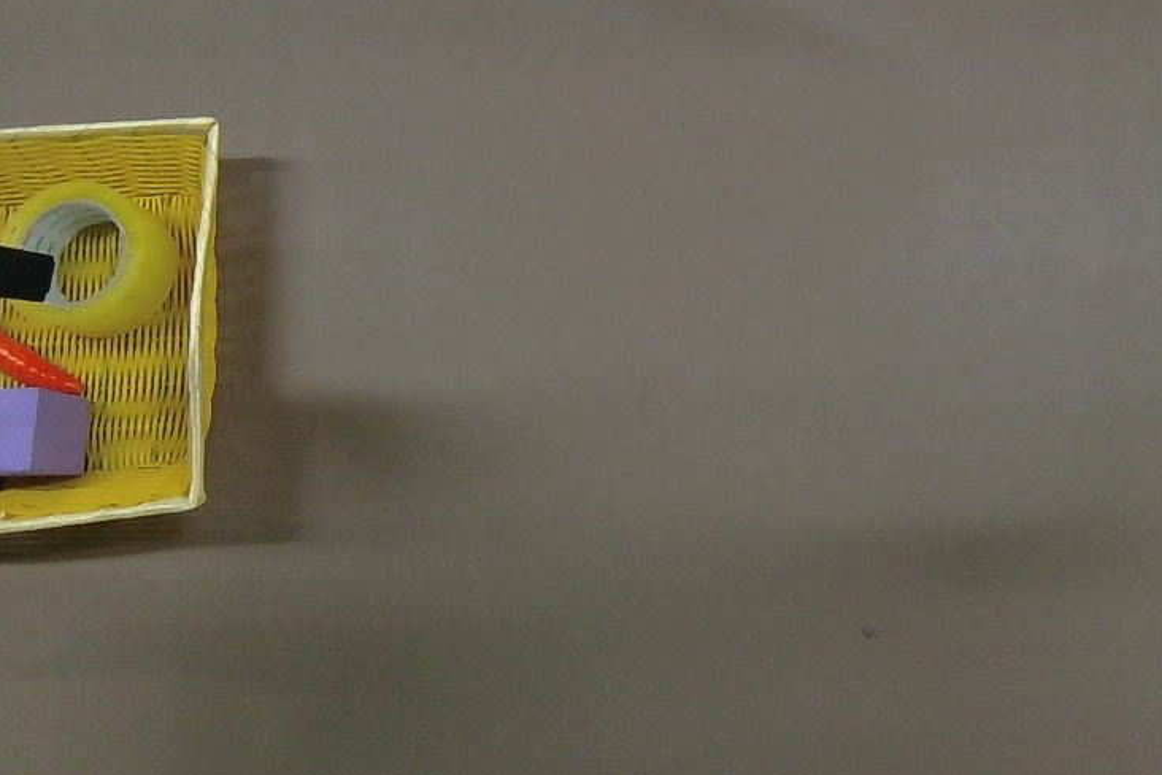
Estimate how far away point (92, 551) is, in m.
0.847
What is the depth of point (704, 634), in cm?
84.9
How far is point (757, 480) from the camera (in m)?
0.862
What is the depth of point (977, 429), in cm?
87.3
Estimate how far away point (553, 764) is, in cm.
83.1
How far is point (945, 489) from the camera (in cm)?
86.1
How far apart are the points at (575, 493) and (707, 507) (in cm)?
10.5
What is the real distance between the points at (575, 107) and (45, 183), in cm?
42.2
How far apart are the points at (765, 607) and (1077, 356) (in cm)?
32.4
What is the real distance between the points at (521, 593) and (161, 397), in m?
0.322
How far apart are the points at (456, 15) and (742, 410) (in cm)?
41.2
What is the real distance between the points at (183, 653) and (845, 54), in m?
0.709
